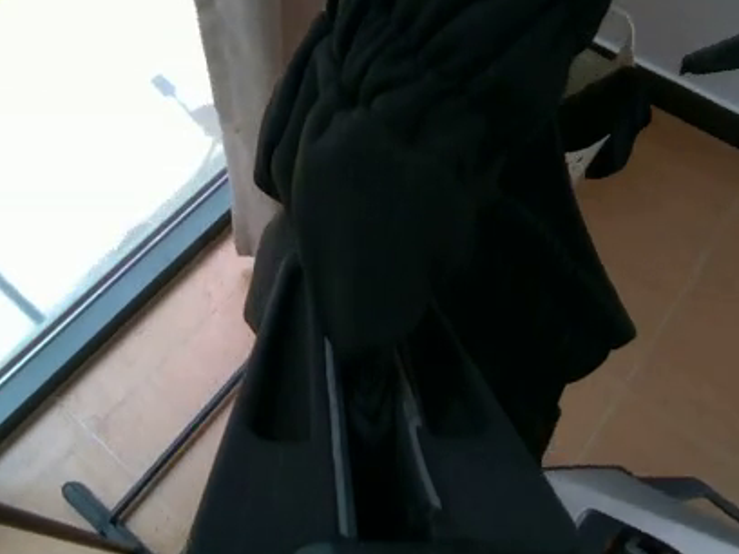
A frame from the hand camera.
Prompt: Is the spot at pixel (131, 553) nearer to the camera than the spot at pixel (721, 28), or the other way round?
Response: The spot at pixel (131, 553).

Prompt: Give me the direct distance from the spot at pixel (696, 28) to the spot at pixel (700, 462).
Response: 1.07 m.

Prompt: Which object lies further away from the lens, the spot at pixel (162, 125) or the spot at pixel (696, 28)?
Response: The spot at pixel (696, 28).

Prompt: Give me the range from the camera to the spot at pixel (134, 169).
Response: 1.34 m.

